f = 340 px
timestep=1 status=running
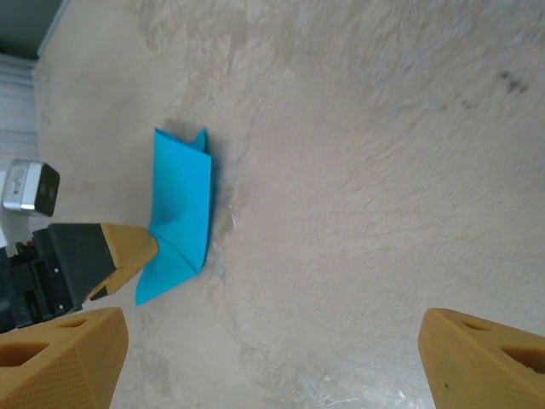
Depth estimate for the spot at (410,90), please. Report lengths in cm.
16 centimeters
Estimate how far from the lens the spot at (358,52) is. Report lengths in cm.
18 centimeters
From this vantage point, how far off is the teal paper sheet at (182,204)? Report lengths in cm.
28 centimeters
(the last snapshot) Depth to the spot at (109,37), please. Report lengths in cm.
40 centimeters
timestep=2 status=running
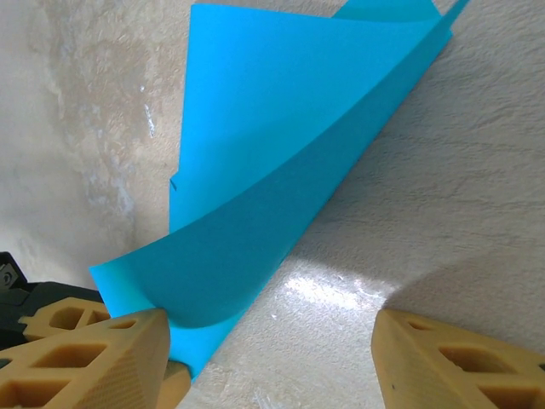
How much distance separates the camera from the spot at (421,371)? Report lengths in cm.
7 centimeters
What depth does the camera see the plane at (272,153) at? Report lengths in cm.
10 centimeters
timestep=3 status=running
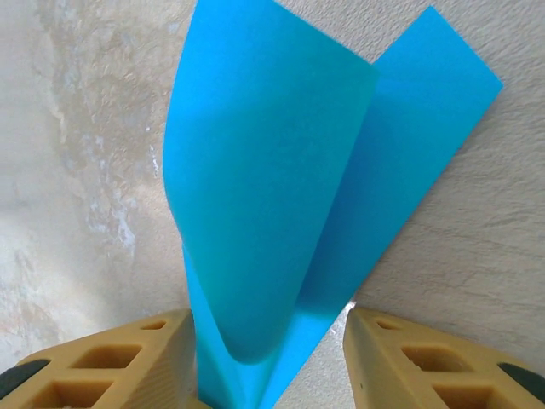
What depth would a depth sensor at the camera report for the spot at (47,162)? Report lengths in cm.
18 centimeters
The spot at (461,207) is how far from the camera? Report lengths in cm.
7 centimeters
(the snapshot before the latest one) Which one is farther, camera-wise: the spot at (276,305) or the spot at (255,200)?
the spot at (276,305)
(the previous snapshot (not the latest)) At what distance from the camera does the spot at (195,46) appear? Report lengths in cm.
10 centimeters
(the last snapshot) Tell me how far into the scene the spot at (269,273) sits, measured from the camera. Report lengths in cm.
8 centimeters
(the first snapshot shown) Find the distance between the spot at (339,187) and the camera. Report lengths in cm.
19 centimeters
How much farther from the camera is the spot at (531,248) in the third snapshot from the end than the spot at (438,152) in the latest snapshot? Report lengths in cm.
6 centimeters
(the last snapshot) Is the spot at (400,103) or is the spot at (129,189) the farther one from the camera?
the spot at (129,189)
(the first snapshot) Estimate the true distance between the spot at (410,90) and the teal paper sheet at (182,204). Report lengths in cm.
20 centimeters
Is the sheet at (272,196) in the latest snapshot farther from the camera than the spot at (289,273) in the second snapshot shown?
no
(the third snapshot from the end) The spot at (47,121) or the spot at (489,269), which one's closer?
the spot at (489,269)
